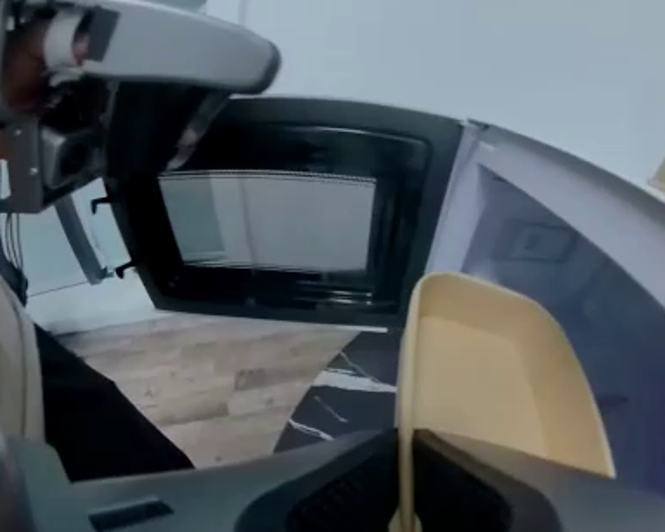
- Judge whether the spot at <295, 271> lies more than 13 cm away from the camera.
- yes
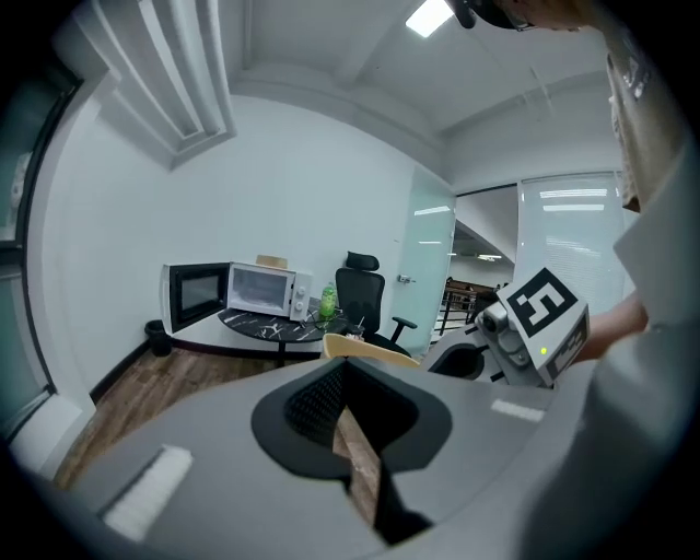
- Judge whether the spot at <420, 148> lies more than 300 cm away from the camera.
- no
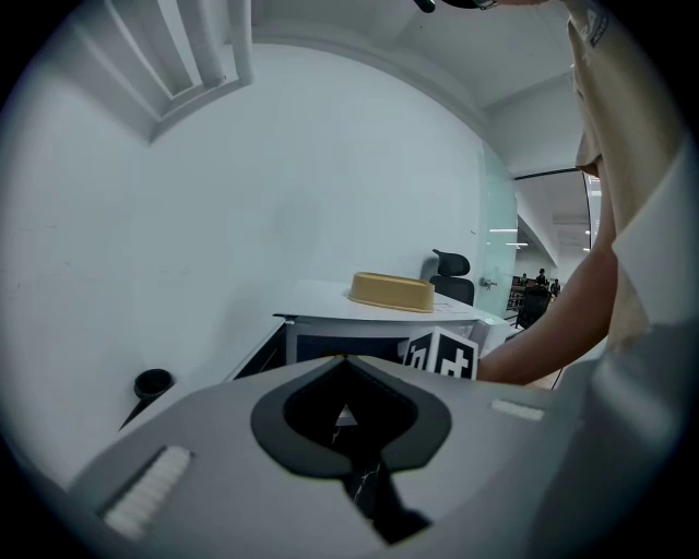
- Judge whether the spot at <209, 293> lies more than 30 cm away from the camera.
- yes
